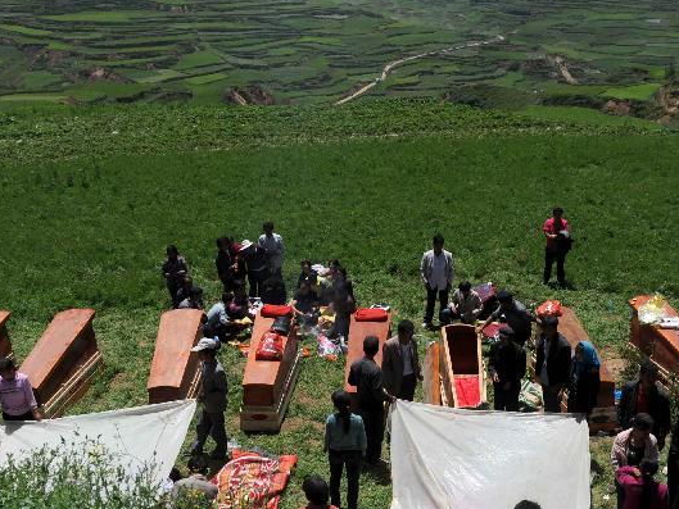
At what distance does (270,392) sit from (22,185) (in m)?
16.0

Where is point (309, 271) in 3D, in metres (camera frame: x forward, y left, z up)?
(13.08, 0.51, -0.31)

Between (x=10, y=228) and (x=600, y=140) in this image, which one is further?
(x=600, y=140)

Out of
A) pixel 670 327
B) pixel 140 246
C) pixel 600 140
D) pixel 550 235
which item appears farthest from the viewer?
pixel 600 140

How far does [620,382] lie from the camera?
10.1 m

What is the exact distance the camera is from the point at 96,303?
573 inches

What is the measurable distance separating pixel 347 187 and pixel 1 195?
9820mm

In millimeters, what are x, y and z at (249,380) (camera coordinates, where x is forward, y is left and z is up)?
(9682, 1188, -1695)

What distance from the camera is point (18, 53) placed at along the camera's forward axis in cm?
8456

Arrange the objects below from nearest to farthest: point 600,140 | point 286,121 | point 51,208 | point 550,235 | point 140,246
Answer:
point 550,235, point 140,246, point 51,208, point 600,140, point 286,121

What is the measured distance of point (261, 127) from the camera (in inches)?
1199

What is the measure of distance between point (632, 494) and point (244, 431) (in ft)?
17.9

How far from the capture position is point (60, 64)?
79440mm

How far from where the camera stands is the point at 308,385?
1088 centimetres

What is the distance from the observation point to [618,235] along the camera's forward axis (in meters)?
16.5

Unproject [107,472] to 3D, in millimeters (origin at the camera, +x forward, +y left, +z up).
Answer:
(5845, 1834, -1745)

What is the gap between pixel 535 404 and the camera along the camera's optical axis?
378 inches

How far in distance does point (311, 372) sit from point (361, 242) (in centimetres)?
599

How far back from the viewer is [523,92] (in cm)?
5783

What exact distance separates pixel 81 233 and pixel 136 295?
14.4 ft

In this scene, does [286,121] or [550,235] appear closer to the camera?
[550,235]

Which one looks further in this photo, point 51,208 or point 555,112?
point 555,112

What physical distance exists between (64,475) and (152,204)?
50.4 feet
